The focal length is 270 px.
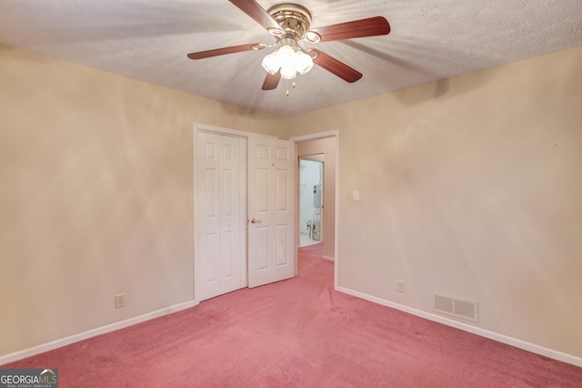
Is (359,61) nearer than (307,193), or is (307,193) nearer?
(359,61)

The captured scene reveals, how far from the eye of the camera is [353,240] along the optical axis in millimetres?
3443

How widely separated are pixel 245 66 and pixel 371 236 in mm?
2309

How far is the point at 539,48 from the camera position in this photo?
6.88 feet

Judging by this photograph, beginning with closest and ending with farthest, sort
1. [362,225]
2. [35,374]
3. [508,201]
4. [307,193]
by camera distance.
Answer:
[35,374]
[508,201]
[362,225]
[307,193]

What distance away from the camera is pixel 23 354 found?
213 cm

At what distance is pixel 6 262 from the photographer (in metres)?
2.09

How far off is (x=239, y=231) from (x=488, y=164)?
112 inches

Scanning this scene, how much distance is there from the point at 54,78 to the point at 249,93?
5.64 ft

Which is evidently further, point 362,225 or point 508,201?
point 362,225

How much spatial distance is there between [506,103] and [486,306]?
5.97ft

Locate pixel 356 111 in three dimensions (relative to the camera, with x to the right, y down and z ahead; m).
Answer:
(0.82, -1.03, 3.38)

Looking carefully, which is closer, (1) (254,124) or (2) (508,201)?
(2) (508,201)

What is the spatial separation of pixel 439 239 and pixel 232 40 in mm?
2620

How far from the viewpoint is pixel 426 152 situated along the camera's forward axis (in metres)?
2.83

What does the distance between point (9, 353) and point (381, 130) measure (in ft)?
12.9

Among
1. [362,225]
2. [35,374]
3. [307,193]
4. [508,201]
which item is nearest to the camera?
[35,374]

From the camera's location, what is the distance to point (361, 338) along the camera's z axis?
2441 millimetres

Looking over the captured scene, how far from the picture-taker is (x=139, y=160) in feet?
8.97

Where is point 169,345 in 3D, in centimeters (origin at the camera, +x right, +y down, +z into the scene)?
(-104, 129, 232)

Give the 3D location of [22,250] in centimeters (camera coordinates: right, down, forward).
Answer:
(-213, 44, 215)

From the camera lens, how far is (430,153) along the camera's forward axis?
9.18 feet

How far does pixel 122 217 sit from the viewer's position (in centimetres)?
262
